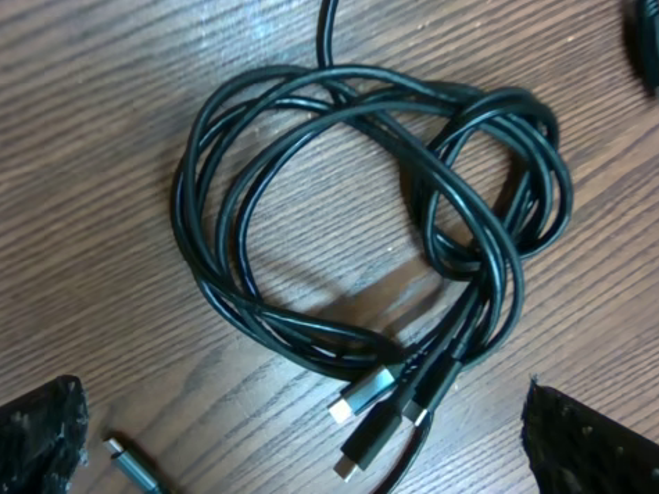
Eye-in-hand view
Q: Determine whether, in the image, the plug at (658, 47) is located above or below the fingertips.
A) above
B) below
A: A
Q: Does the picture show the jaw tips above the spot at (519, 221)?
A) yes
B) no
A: B
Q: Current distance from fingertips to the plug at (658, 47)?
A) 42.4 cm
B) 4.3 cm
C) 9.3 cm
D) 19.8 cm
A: D
